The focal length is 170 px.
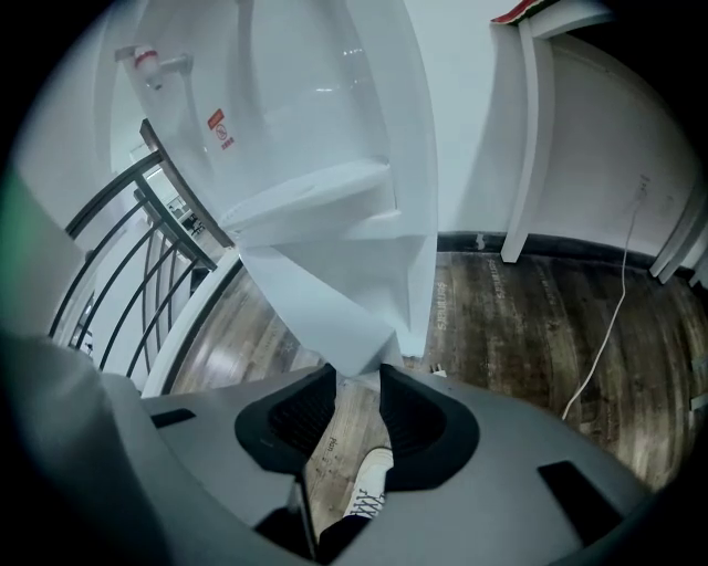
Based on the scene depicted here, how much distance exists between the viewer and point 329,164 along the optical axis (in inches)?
4.66

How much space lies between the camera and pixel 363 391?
1.286ft

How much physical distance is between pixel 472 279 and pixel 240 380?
920 mm

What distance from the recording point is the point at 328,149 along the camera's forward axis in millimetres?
109

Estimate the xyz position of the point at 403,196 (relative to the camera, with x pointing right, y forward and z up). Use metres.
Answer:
(0.032, 0.097, 0.057)

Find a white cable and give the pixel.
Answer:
(604, 343)

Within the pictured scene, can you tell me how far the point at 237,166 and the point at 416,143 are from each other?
0.601 ft

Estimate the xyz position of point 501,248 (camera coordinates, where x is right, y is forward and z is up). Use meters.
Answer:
(0.550, 0.488, 0.136)

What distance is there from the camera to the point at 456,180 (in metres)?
0.398

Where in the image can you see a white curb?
(191, 329)

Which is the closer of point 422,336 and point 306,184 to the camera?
point 306,184

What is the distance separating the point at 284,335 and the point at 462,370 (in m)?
0.587

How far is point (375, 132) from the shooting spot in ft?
0.287

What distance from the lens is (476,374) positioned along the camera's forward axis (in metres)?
0.333

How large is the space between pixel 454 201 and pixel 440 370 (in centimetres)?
49.6

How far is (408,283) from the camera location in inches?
8.87

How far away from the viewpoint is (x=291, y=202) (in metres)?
0.124

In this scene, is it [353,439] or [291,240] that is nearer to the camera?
[291,240]
